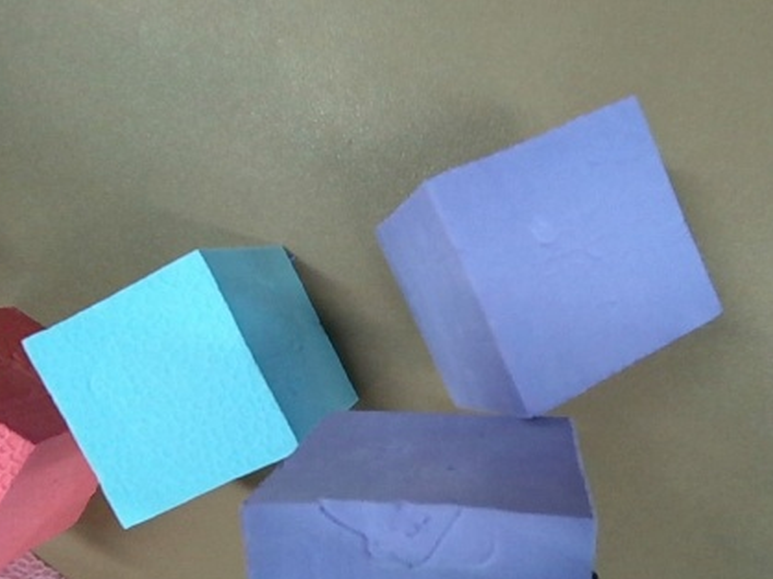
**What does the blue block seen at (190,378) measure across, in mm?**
Around 80 mm across.

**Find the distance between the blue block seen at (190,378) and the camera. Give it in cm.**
I'd estimate 19.2 cm.

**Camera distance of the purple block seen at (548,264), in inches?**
Close to 6.6 in.

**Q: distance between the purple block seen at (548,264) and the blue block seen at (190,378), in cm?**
Around 10.1 cm.

